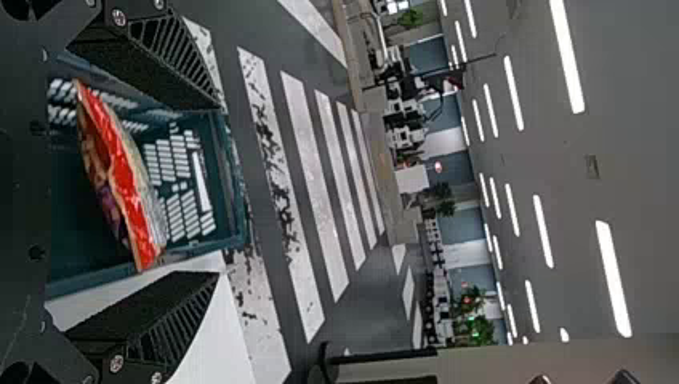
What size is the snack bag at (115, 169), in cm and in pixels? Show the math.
Real size ≈ 17.5 cm
Endpoints: (76, 80), (156, 260)
Size in pixels = √((156 - 76)² + (260 - 80)²) = 197 px
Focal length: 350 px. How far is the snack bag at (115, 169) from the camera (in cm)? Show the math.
Distance from the camera = focal length × real size / size in pixels = 350 × 17.5 / 197 = 31.1 cm
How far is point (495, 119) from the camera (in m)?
7.765
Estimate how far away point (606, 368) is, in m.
2.290
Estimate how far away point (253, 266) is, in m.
2.118
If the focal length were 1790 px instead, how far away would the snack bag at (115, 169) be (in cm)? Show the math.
Distance from the camera = focal length × real size / size in pixels = 1790 × 17.5 / 197 = 159.0 cm
